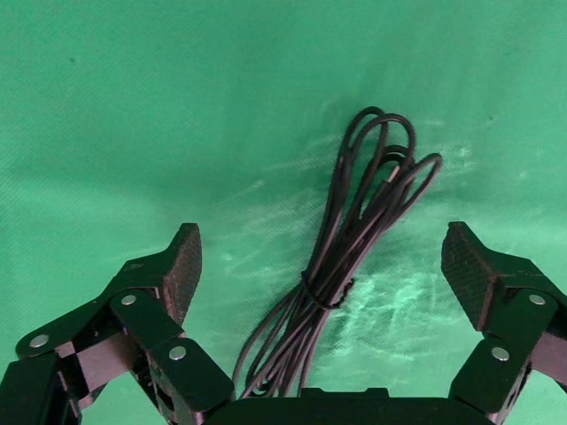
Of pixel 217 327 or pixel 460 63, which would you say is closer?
pixel 460 63

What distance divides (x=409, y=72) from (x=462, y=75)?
0.022 m

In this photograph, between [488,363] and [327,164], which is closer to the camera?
[488,363]

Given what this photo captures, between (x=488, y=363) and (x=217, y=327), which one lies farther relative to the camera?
(x=217, y=327)

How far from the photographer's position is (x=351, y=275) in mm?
169

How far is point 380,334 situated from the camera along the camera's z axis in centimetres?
18.3

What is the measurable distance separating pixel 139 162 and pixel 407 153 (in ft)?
0.362

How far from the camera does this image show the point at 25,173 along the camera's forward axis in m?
0.161

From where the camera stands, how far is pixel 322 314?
0.567ft

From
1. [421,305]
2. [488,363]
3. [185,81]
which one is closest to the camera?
[488,363]

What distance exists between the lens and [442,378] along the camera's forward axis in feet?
0.622

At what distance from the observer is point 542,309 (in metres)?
0.093

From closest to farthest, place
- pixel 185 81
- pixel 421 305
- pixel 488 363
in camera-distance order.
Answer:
pixel 488 363 → pixel 185 81 → pixel 421 305

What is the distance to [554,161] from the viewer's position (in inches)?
6.45

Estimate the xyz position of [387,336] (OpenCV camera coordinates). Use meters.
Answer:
(0.050, 0.060, 0.183)

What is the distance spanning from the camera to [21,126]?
156 mm

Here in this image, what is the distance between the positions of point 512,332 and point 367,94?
4.12 inches

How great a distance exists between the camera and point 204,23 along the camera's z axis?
0.148m

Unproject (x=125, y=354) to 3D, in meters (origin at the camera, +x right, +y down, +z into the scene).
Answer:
(-0.041, 0.037, 0.102)

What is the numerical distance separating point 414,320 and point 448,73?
0.112 metres

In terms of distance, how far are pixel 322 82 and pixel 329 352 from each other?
4.87 inches

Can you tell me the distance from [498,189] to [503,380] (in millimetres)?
115

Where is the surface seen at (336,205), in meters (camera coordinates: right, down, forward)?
(0.022, -0.003, 0.162)
